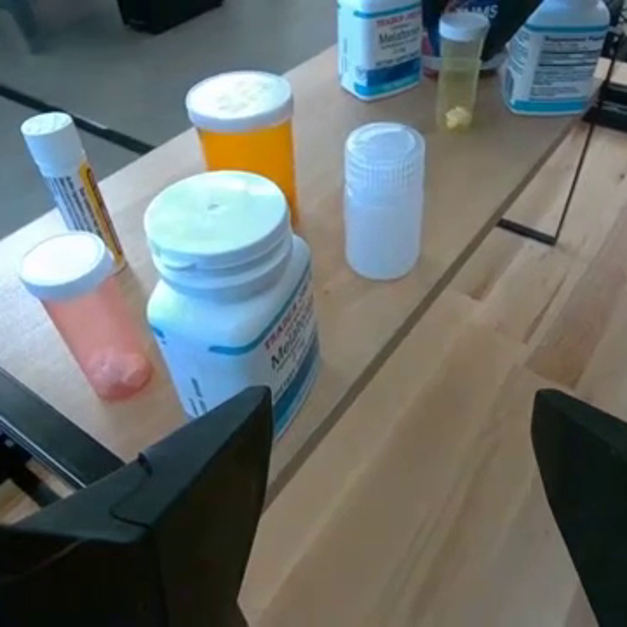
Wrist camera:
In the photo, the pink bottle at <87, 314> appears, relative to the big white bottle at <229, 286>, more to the left.
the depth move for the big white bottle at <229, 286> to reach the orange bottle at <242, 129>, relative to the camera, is farther
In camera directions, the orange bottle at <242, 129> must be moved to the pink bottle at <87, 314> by 3.9 cm left, 7.7 cm down and 5.2 cm back.
